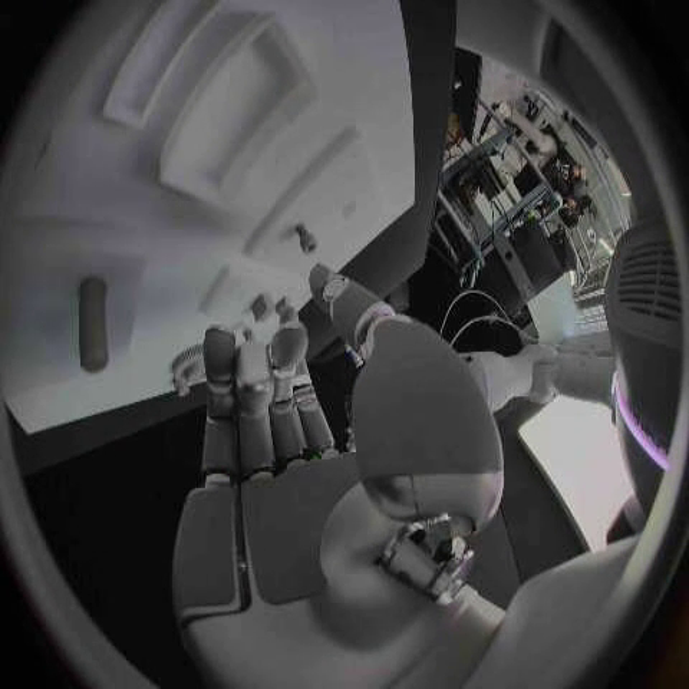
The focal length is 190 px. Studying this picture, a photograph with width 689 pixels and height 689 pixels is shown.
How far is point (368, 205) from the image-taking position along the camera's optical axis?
18.3 centimetres

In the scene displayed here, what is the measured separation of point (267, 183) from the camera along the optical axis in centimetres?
10.3

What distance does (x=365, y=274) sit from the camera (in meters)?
0.374

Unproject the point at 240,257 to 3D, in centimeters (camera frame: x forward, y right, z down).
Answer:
(14.0, -8.1, -5.7)

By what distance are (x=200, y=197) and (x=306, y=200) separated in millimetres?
74

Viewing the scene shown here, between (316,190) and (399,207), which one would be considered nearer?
(316,190)

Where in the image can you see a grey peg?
(92,323)

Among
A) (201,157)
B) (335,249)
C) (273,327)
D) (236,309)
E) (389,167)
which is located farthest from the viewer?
(273,327)

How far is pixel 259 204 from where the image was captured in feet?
0.369

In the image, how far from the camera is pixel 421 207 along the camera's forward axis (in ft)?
0.866

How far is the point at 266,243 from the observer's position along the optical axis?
0.462ft

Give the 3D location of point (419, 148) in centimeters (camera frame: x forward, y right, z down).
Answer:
(15.0, 8.3, -16.1)

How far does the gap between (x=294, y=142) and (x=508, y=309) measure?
4.038 ft

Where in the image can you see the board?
(144, 216)

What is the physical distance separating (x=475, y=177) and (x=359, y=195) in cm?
116.7

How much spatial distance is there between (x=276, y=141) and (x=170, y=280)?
0.345ft

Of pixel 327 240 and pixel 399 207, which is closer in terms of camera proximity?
pixel 327 240

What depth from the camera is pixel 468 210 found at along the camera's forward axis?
838 millimetres

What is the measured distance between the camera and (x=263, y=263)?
6.33 inches
